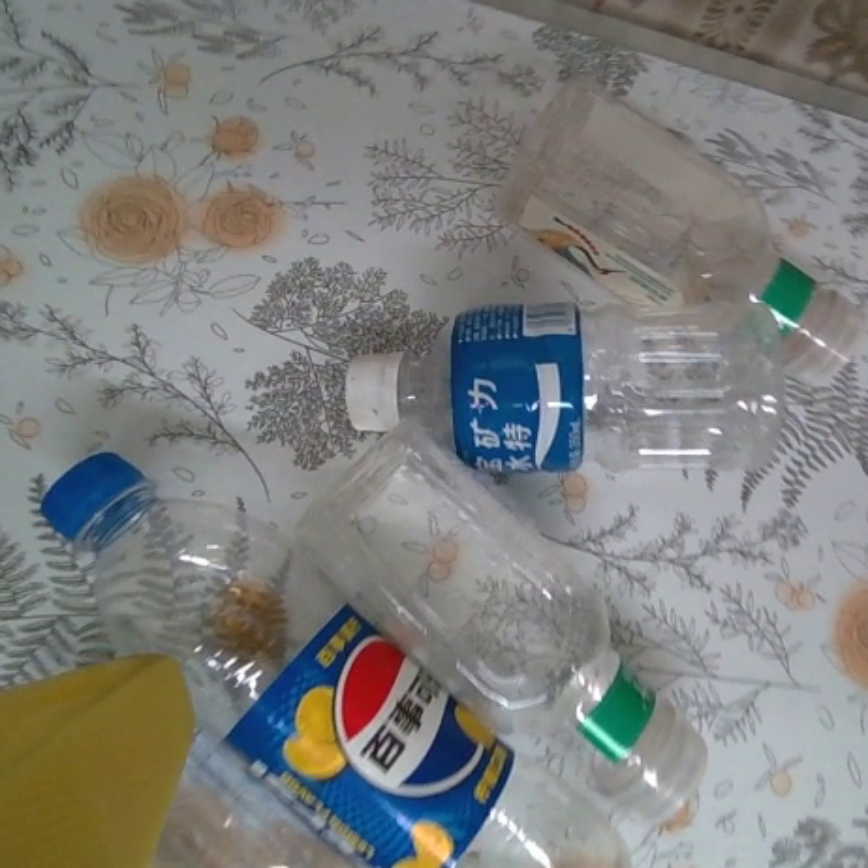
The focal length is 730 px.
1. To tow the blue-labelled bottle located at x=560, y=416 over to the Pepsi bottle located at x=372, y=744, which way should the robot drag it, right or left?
left
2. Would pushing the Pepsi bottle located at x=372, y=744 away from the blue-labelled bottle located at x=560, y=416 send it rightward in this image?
no
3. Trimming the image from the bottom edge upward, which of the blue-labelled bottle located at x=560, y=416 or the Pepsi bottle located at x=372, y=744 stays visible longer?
the blue-labelled bottle
